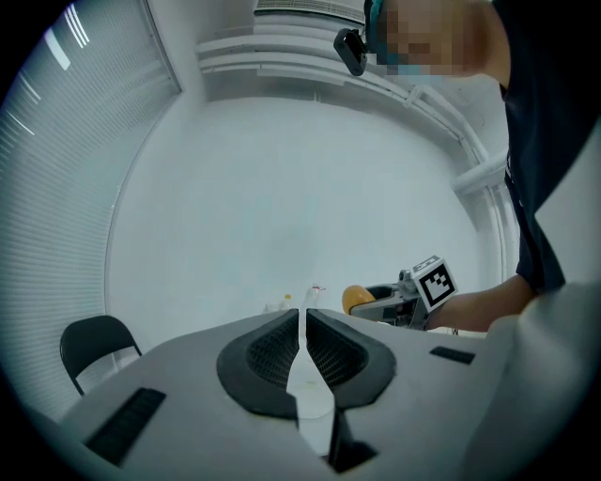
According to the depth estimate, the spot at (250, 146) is thirty-seven inches from the camera.
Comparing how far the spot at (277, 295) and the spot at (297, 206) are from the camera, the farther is the spot at (297, 206).
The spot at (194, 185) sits thirty-two inches from the camera.
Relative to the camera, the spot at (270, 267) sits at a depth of thirty-one inches.
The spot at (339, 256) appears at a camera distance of thirty-three inches.
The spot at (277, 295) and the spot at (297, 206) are twenty-one inches apart.
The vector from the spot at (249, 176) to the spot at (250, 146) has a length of twelve inches.
